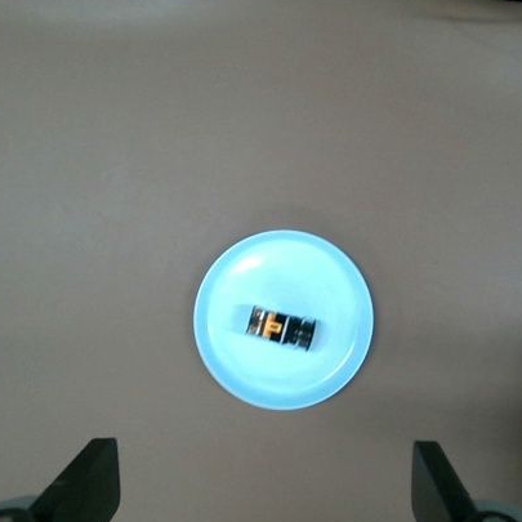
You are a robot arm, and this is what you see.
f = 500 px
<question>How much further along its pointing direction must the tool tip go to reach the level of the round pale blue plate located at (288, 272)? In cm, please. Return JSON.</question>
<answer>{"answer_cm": 37.3}</answer>
